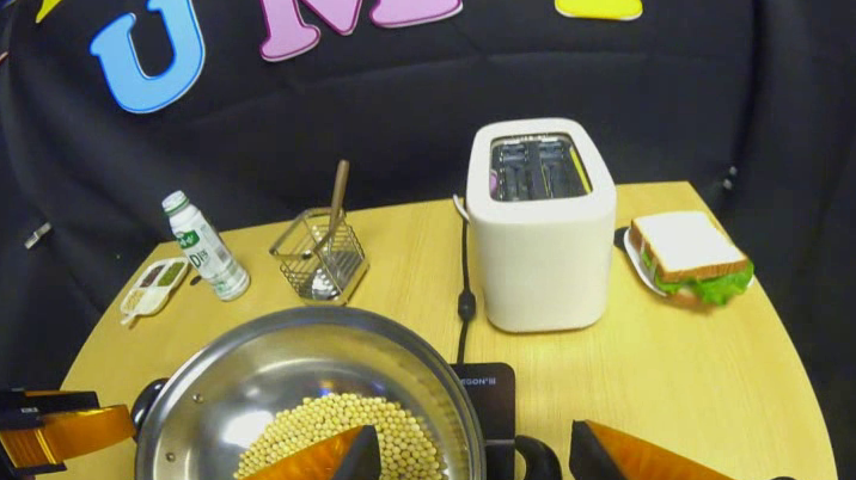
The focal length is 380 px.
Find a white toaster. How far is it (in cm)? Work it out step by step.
Location: (538, 227)
Endpoints: (471, 231), (615, 219)
Size in the image = √((615 - 471)² + (231 - 219)²) = 144 px
Physical size ≈ 11.0 cm
Depth = focal length · physical size / size in the image = 380 · 11.0 / 144 = 29.0 cm
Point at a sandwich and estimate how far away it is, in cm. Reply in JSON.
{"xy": [690, 257], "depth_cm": 34.5}
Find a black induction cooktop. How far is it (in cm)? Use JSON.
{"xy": [485, 388], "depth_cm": 28.8}
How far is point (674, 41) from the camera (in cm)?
52.3
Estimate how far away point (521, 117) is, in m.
0.629
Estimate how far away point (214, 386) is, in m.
0.242
